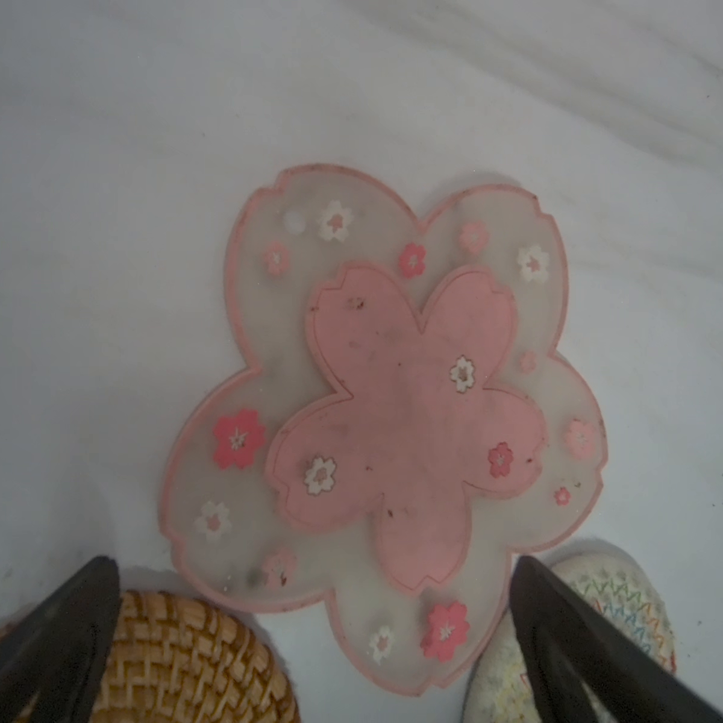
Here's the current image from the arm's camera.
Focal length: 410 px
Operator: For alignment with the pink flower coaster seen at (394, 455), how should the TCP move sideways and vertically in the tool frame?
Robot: Slide 2.6 cm to the right and 0.3 cm up.
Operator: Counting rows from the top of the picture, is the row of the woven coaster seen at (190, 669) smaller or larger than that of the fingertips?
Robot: The row number is larger for the woven coaster seen at (190, 669).
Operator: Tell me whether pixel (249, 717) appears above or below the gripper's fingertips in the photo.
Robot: In the photo, pixel (249, 717) is below the gripper's fingertips.
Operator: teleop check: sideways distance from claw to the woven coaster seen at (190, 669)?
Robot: Best guess: 3.2 cm to the left.
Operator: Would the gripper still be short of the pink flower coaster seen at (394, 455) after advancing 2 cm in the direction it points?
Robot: yes
